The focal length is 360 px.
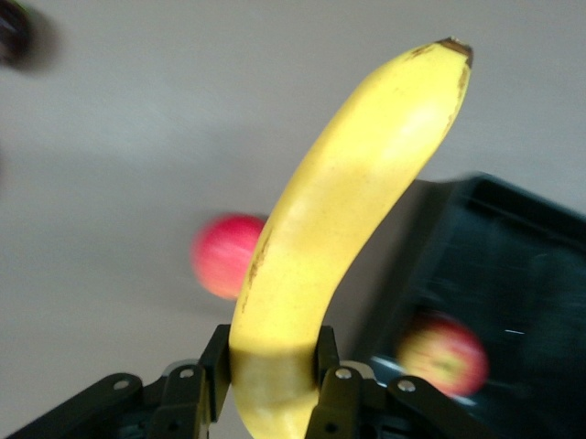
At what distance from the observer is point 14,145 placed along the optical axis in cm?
35.8

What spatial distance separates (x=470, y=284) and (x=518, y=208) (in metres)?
0.09

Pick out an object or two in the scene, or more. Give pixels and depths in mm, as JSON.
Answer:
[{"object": "banana", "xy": [348, 210], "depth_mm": 118}]

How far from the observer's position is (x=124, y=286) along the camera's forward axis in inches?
14.84

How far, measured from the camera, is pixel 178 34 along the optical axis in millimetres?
333

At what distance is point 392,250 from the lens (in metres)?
0.36

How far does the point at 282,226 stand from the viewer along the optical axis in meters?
0.12

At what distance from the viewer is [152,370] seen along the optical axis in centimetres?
39.2

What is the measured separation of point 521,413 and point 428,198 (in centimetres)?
26.5

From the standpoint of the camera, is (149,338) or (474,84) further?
(149,338)

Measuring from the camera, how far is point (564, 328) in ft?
1.19

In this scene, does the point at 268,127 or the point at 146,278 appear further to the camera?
the point at 146,278

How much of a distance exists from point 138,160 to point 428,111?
31.5 centimetres

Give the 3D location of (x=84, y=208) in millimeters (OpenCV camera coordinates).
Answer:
(-219, -16, 365)

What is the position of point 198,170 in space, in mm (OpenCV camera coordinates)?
(-97, -53, 353)

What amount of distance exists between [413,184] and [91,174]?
0.32 m

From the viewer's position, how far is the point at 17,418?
1.340 ft

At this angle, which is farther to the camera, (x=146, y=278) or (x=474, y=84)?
(x=146, y=278)
